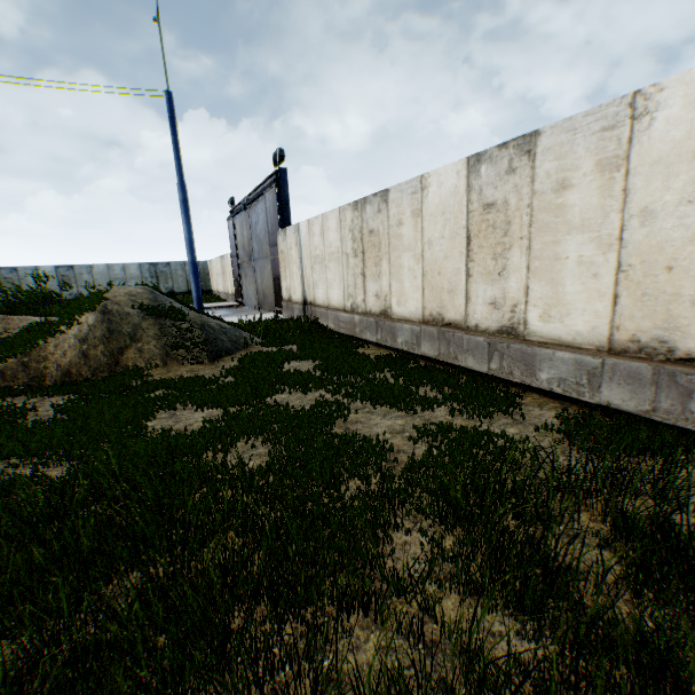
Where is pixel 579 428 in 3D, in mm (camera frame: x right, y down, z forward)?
(2801, 980, 4361)

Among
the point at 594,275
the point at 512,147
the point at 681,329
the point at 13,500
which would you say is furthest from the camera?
the point at 512,147

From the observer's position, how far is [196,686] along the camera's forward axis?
1803mm

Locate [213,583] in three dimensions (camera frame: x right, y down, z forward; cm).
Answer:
(-87, 153, 236)

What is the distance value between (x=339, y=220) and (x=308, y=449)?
8.03 metres

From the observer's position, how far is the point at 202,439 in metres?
4.51

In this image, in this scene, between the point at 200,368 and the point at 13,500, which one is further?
the point at 200,368

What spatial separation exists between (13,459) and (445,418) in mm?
5390

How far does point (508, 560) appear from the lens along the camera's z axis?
7.50 feet

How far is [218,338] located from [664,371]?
8859 millimetres

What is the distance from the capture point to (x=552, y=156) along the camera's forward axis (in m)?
4.91

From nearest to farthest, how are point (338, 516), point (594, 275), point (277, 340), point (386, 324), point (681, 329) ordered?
point (338, 516) < point (681, 329) < point (594, 275) < point (386, 324) < point (277, 340)

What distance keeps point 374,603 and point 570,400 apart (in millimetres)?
4551

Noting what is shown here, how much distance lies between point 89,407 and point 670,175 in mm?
8376

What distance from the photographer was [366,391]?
5936 millimetres

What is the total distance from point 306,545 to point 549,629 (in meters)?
1.55

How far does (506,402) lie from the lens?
202 inches

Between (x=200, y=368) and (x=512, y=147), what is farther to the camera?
(x=200, y=368)

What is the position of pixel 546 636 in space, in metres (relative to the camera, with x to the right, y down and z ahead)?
(1.09, 1.58, 1.97)

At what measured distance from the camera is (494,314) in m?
6.12

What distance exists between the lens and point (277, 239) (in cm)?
1579

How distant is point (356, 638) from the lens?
2.07 metres
